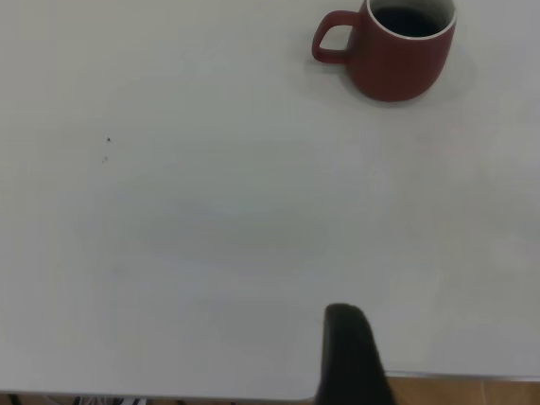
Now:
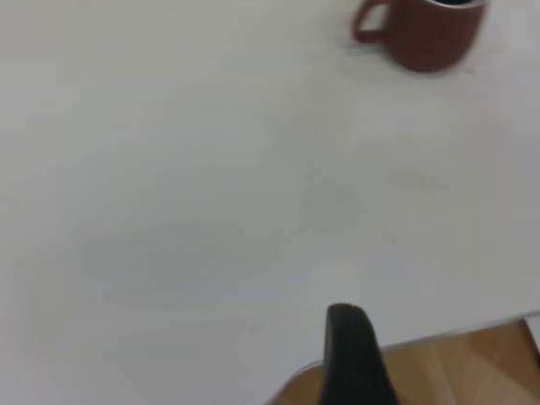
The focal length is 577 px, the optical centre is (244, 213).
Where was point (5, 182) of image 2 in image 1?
[125, 124]
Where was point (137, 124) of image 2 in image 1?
[258, 97]
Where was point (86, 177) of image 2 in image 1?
[199, 137]
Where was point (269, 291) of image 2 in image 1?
[347, 288]
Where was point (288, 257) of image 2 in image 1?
[375, 260]
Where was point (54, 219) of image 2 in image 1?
[161, 168]
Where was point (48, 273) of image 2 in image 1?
[145, 217]
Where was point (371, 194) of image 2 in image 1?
[475, 218]
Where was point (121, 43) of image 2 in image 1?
[261, 17]
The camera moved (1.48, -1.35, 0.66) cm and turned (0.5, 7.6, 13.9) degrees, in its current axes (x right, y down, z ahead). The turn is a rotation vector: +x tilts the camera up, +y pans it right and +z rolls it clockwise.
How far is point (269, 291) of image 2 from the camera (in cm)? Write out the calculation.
Match in image 1: (347, 288)
Lens distortion: small
Corrected for the turn = (347, 288) rotated by (-0.5, -7.6, -13.9) degrees = (285, 274)
Disparity in y = 274 - 291 = -17 px
Pixels from centre = 274 - 213 = 61 px
Depth = (focal length * move down - pixels from centre * move ahead) / disparity = (577 * (-1.35) - 61 * 0.66) / (-17) = (-778.95 - 40.26) / (-17) = -819.21 / (-17) = 48.2 cm
